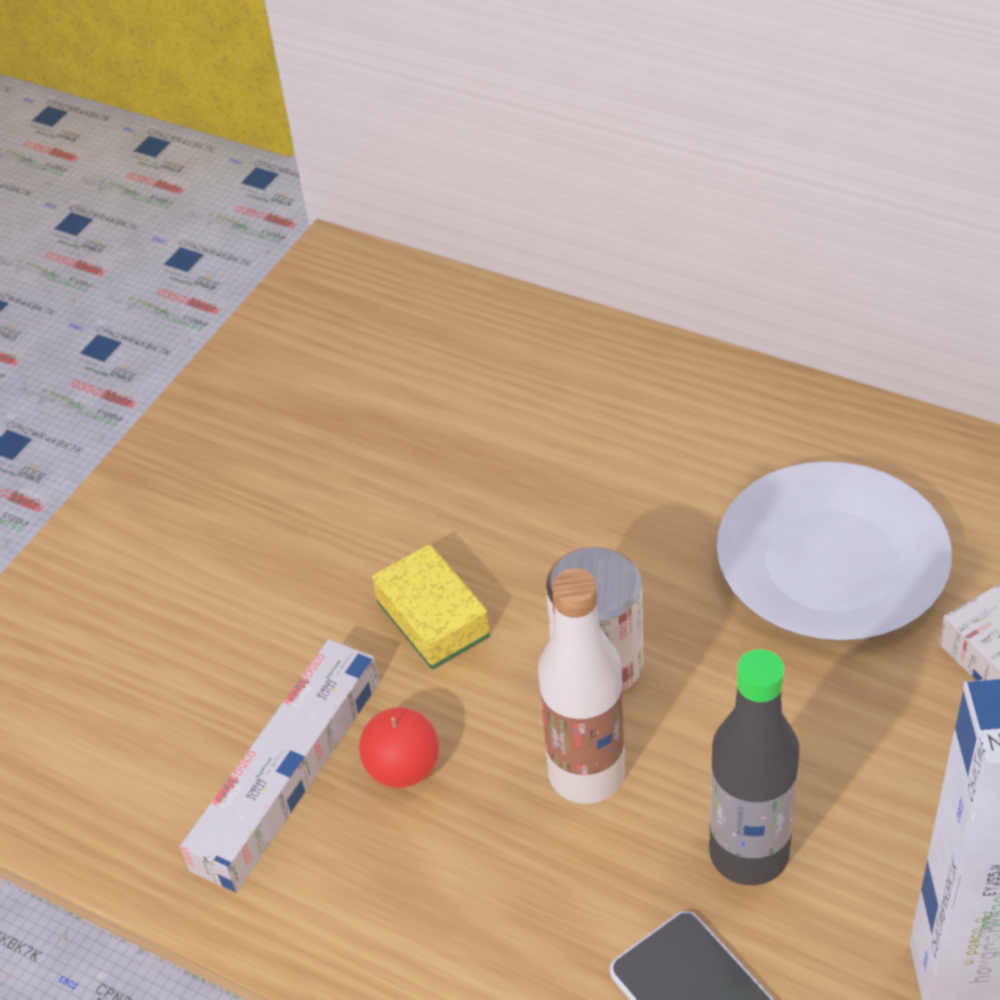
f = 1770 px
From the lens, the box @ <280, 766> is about 1.36 m away.
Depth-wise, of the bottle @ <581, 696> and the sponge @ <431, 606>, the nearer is the bottle.
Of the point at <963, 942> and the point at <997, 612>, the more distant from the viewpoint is the point at <997, 612>.
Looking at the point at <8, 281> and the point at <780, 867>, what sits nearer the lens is the point at <780, 867>.
